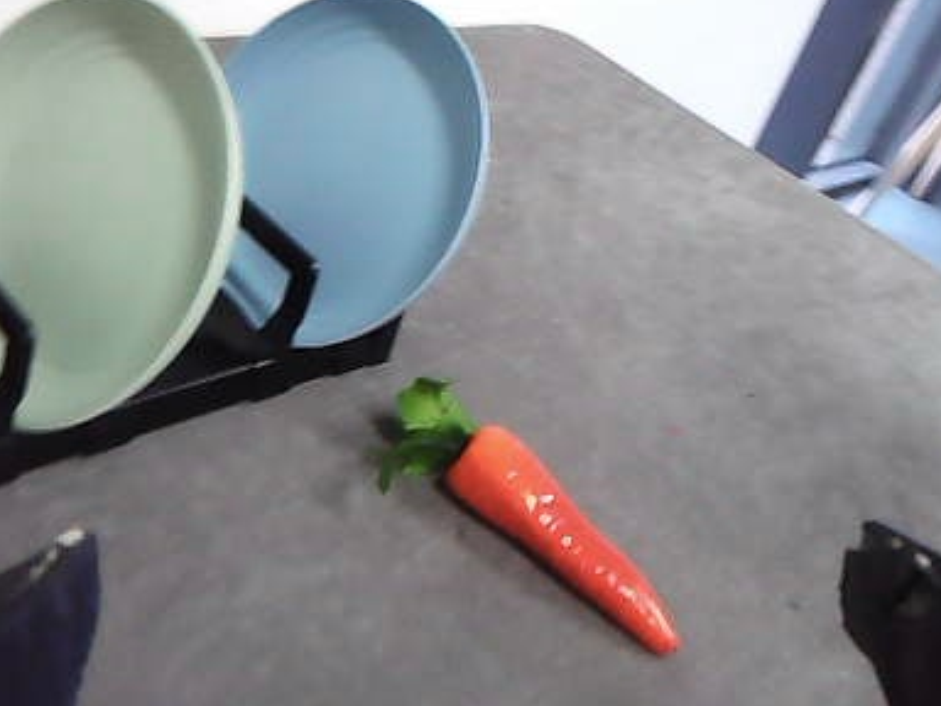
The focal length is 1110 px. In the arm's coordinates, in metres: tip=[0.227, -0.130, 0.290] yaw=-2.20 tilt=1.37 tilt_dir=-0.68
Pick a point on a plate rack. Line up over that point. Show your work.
Plate rack: at (118, 410)
Going straight down, the gripper lands: below the picture
Gap right in the picture ≈ -0.106 m
Gap up in the picture ≈ 0.325 m
Picture right, in the arm's axes = (cos(yaw), sin(yaw)) = (cos(-2.20), sin(-2.20)) = (-0.589, -0.808)
Picture up, in the arm's axes = (-sin(yaw), cos(yaw)) = (0.808, -0.589)
Move = gap right × picture right + gap up × picture up = -0.106 × (-0.589, -0.808) + 0.325 × (0.808, -0.589) = (0.325, -0.106) m
New position = tip + move = (0.227, -0.130) + (0.325, -0.106) = (0.552, -0.236) m
Length of the move = √(0.325² + (-0.106)²) = 0.342 m
Already lined up (within 0.02 m)? 0.342 ≥ 0.02, so no
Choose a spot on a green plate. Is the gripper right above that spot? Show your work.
Green plate: at (82, 199)
Going straight down, the gripper lands: below the picture
Gap right in the picture ≈ -0.145 m
Gap up in the picture ≈ 0.381 m
Picture right, in the arm's axes = (cos(yaw), sin(yaw)) = (cos(-2.20), sin(-2.20)) = (-0.589, -0.808)
Picture up, in the arm's axes = (-sin(yaw), cos(yaw)) = (0.808, -0.589)
Move = gap right × picture right + gap up × picture up = -0.145 × (-0.589, -0.808) + 0.381 × (0.808, -0.589) = (0.393, -0.107) m
New position = tip + move = (0.227, -0.130) + (0.393, -0.107) = (0.620, -0.237) m
Length of the move = √(0.393² + (-0.107)²) = 0.407 m
Lined up (within 0.02 m)? 0.407 ≥ 0.02, so no
